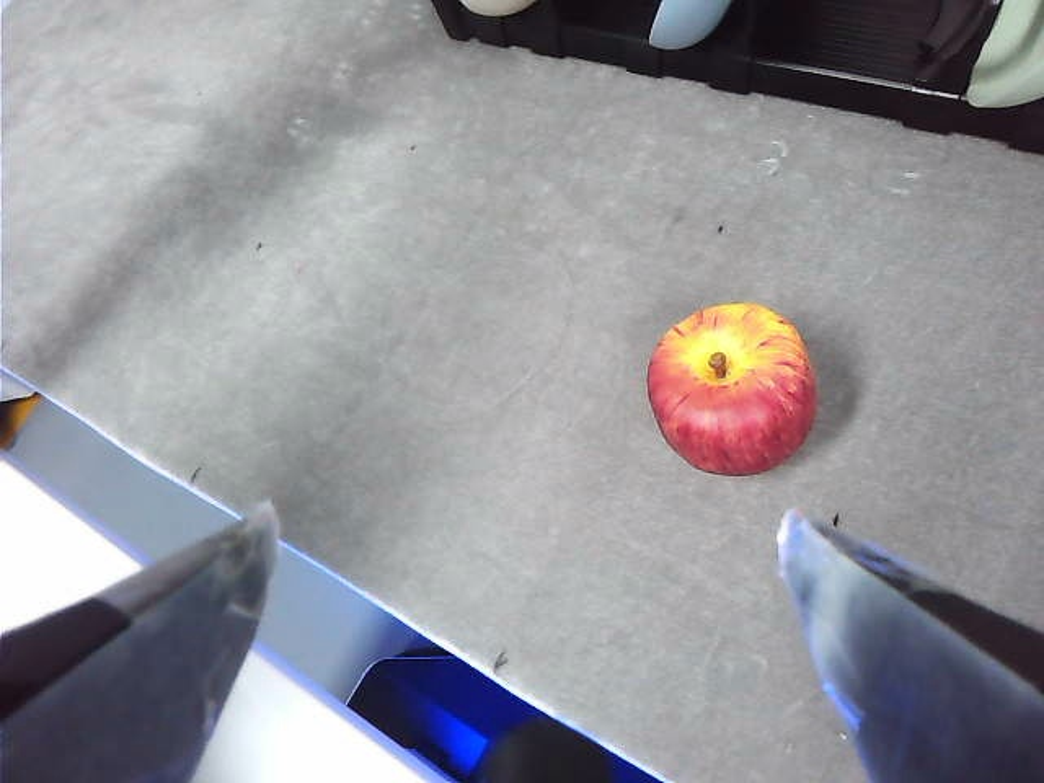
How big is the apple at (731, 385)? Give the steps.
Physical span ~ 7.2 cm
Opposite edges: (705, 308), (760, 470)
Apparent span = sqrt((760 - 705)**2 + (470 - 308)**2) = 171 px
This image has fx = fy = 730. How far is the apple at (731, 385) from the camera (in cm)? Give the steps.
Distance = focal length * physical span / apparent span = 730 * 7.2 / 171 = 30.7 cm
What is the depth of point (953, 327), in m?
0.344
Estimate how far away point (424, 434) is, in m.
0.403
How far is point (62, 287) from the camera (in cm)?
54.1
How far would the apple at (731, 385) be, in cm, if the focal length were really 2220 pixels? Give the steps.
Distance = focal length * physical span / apparent span = 2220 * 7.2 / 171 = 93.5 cm
